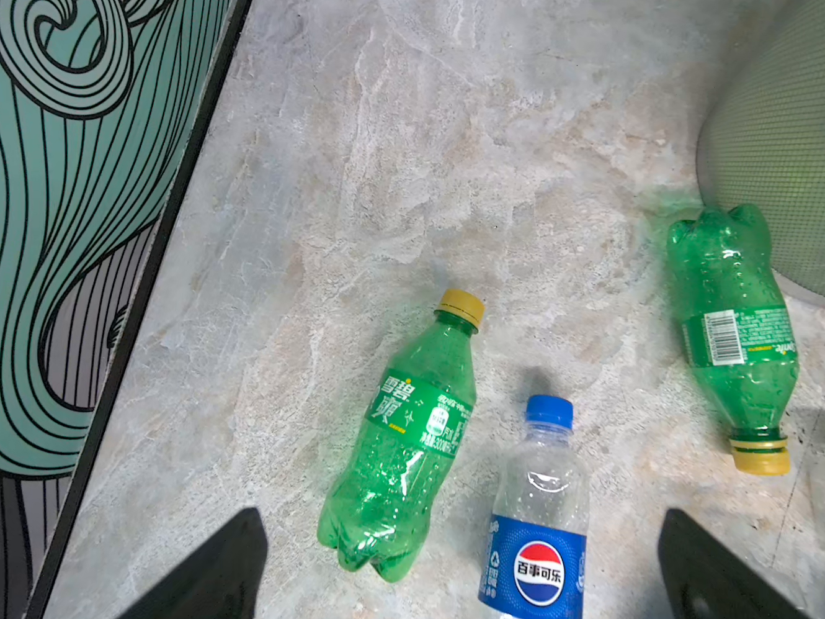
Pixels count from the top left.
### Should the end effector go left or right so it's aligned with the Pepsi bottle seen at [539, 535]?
Right, judging by the image.

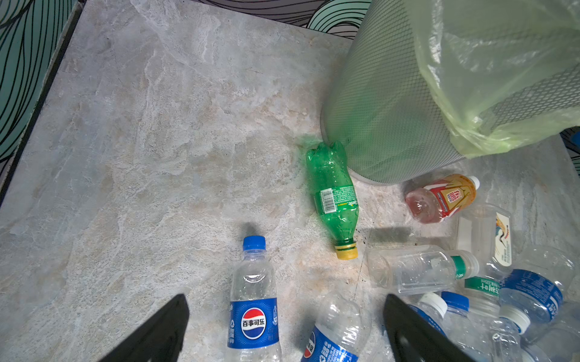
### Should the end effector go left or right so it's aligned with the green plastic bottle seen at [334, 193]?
Right, judging by the image.

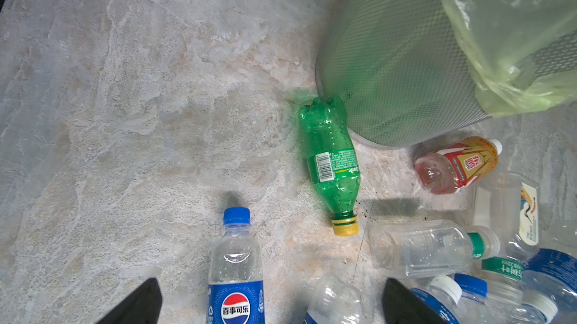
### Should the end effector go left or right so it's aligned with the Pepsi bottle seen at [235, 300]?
Left, judging by the image.

